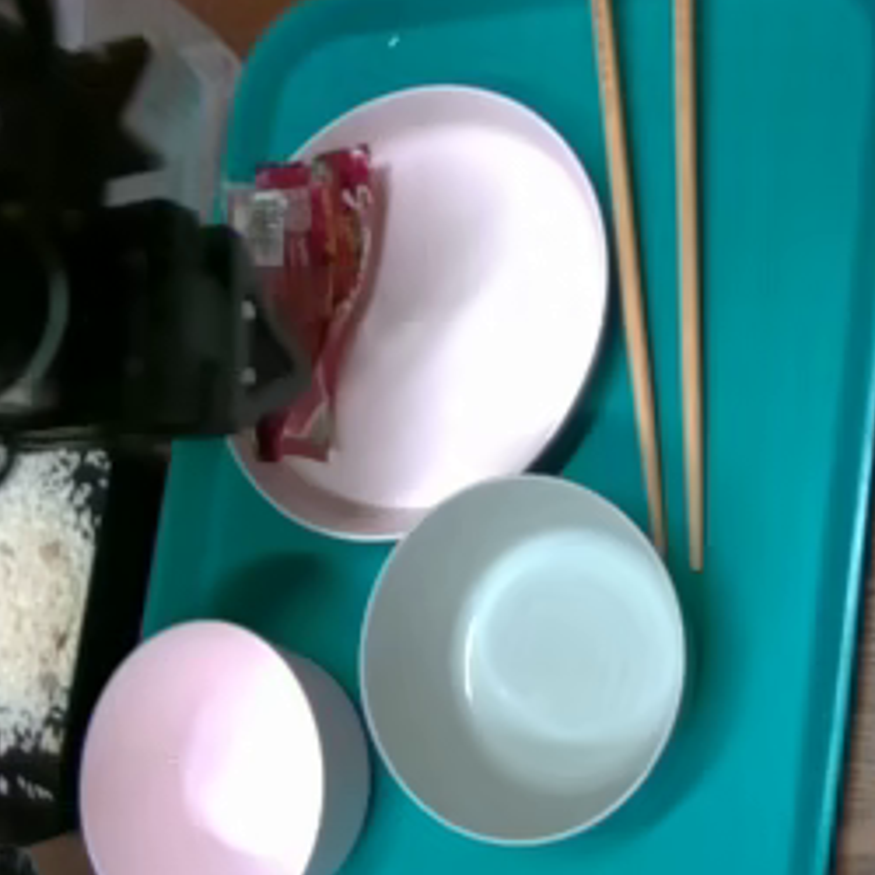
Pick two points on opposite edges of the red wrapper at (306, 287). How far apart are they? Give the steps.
Physical size: about 12.5 cm
Opposite edges: (306, 162), (306, 456)
Apparent size = 456 - 162 = 294 px
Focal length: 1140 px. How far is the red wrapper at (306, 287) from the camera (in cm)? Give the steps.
Depth = focal length * physical size / apparent size = 1140 * 12.5 / 294 = 48.5 cm
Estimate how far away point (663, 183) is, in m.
0.428
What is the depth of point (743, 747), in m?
0.384
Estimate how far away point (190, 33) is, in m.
0.508
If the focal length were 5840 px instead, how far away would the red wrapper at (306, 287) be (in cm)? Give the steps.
Depth = focal length * physical size / apparent size = 5840 * 12.5 / 294 = 248.3 cm
